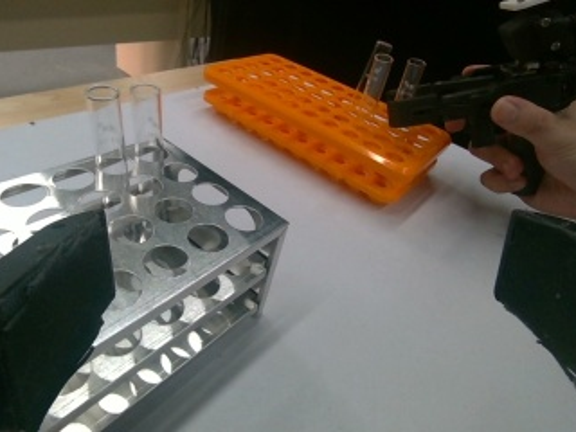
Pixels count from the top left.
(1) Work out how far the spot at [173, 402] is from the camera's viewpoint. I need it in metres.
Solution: Approximately 0.185 m
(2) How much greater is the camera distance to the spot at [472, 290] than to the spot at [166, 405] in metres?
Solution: Approximately 0.118 m
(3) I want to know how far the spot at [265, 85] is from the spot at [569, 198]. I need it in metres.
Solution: Approximately 0.293 m
